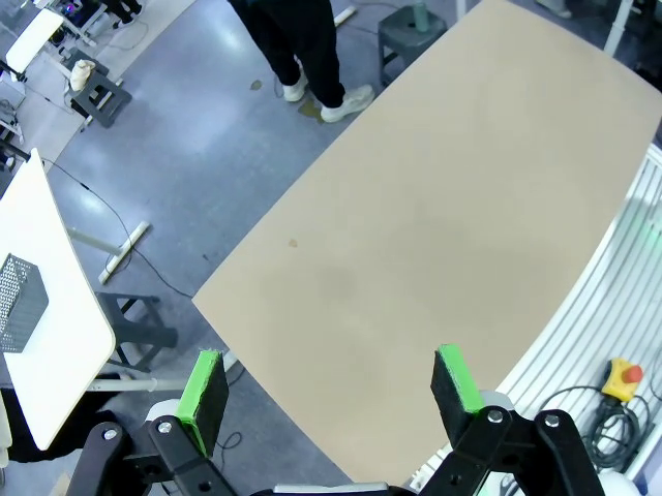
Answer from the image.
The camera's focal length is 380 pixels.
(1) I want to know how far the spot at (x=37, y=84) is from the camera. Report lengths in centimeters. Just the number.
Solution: 348.6
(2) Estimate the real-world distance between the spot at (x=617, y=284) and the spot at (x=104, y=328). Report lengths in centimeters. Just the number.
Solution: 131.5
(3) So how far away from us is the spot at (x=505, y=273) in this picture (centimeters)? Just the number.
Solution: 66.0
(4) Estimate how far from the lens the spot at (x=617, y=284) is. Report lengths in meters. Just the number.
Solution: 0.700
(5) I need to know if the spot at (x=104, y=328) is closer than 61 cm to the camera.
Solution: no
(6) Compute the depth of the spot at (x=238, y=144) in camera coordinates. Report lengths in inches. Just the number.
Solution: 81.2
